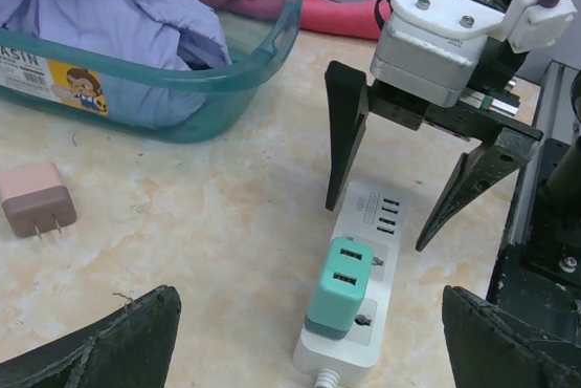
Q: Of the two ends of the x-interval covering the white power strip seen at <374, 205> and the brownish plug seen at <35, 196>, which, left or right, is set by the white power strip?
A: Right
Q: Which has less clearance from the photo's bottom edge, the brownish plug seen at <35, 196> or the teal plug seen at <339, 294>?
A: The teal plug
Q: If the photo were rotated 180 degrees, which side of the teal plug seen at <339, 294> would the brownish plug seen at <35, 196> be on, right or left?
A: Right
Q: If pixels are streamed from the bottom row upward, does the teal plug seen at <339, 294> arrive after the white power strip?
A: No
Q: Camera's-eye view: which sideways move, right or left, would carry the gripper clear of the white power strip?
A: Left
